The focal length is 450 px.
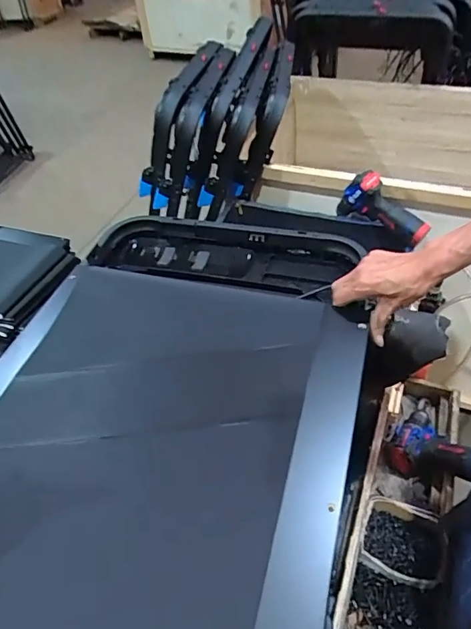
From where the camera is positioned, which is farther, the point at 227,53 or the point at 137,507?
the point at 227,53

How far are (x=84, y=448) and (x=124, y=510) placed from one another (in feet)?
0.270

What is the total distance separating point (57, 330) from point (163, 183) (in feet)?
1.736

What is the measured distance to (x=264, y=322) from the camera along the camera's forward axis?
0.841 meters

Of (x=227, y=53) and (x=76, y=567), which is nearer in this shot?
(x=76, y=567)

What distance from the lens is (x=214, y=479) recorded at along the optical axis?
511 mm

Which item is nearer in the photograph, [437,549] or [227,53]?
[437,549]

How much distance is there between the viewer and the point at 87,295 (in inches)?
28.88

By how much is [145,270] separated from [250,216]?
0.474m

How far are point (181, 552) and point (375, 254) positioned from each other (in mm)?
449

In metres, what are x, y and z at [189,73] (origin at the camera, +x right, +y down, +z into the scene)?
(-0.117, -0.617, 1.159)

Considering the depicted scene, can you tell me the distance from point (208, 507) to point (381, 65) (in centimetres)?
210.9

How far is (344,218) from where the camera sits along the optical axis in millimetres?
1127

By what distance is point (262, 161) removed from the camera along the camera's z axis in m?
1.155

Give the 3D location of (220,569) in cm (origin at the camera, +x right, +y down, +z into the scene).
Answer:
(-1.6, 28.0, 49.6)

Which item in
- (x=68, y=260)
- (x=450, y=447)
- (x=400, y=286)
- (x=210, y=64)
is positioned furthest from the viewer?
(x=68, y=260)

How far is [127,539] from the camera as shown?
49.4 centimetres

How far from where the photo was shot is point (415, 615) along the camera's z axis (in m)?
0.663

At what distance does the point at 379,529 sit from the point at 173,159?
2.869ft

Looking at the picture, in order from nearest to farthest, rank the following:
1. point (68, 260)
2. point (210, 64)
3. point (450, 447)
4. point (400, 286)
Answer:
1. point (400, 286)
2. point (450, 447)
3. point (210, 64)
4. point (68, 260)

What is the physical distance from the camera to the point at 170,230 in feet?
2.850

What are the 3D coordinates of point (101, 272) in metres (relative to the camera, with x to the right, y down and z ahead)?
(-0.217, -0.068, 0.730)

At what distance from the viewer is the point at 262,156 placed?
1.146m
